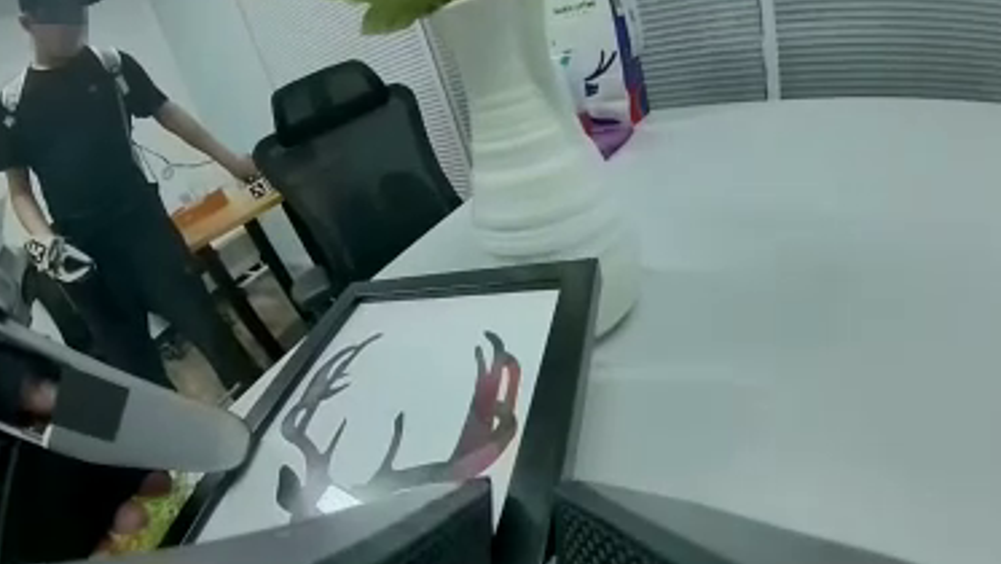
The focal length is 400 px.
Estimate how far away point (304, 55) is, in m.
1.527
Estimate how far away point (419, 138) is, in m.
1.159
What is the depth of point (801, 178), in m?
0.337
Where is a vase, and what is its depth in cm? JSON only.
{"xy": [532, 130], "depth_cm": 18.6}
